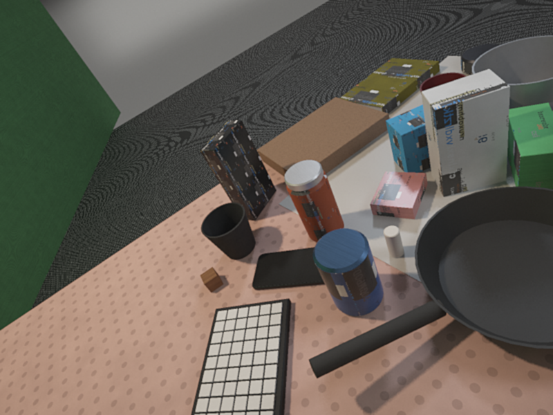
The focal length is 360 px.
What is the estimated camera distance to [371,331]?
0.419m

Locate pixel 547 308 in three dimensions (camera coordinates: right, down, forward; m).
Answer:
(0.317, 0.117, 0.420)

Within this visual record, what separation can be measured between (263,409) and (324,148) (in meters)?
0.514

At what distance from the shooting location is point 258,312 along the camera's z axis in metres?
0.556

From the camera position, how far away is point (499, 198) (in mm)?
519

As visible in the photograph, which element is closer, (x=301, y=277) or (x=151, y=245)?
(x=301, y=277)

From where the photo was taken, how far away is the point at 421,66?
89.2cm

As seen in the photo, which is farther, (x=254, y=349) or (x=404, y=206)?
(x=404, y=206)

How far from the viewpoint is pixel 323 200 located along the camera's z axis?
56.4 centimetres

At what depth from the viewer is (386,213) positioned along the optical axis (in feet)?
2.007

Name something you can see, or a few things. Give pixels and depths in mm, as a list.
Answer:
- jar (313, 198): 555 mm
- phone (286, 270): 606 mm
- box (467, 132): 521 mm
- book (392, 84): 884 mm

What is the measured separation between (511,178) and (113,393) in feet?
2.359

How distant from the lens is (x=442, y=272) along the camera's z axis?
50.2cm

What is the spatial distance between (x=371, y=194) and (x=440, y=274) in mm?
214

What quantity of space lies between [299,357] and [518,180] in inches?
16.24

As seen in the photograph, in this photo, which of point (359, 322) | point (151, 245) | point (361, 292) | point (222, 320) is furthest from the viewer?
point (151, 245)

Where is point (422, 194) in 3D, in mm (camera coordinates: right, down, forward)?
(248, -22, 612)

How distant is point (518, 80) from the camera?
73.3 cm
